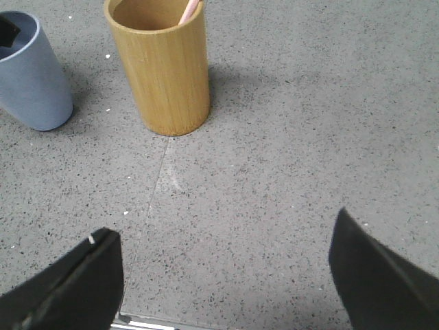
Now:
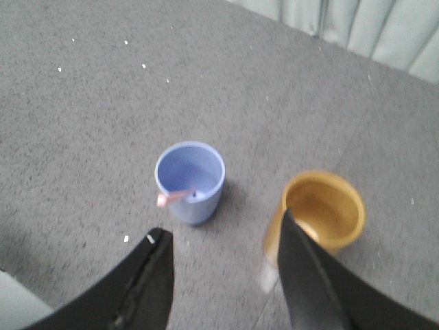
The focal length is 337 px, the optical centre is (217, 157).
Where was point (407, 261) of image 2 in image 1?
[293, 76]
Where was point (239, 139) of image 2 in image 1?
[86, 38]
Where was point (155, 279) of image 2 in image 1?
on the gripper
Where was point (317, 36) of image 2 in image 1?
out of view
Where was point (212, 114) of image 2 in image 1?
[49, 27]
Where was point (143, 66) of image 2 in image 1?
out of view
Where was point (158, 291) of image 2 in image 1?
on the gripper
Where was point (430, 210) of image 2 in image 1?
[300, 28]
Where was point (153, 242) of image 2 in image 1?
on the gripper
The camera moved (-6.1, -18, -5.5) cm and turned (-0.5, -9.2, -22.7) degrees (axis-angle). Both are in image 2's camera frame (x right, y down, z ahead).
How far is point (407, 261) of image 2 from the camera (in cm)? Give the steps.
Same point in image 1: (293, 76)
Lens distortion: small
With the camera's turn undone = (293, 76) rotated by (0.5, 9.2, 22.7) degrees = (380, 117)
Shift in y = 117 - 261 = -144 px
Pixels from centre = 117 - 157 = -40 px
Depth = (focal length * move down - pixels from centre * move ahead) / shift = (337 * (-18) - (-40) * (-5.5)) / (-144) = (-6066 - 220) / (-144) = -6286 / (-144) = 43.7 cm
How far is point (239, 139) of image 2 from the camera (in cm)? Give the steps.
Same point in image 1: (86, 38)
Lens distortion: small
With the camera's turn undone = (86, 38) rotated by (0.5, 9.2, 22.7) degrees = (197, 9)
Shift in y = 9 - 139 = -130 px
Pixels from centre = 9 - 157 = -148 px
Depth = (focal length * move down - pixels from centre * move ahead) / shift = (337 * (-18) - (-148) * (-5.5)) / (-130) = (-6066 - 814) / (-130) = -6880 / (-130) = 52.9 cm
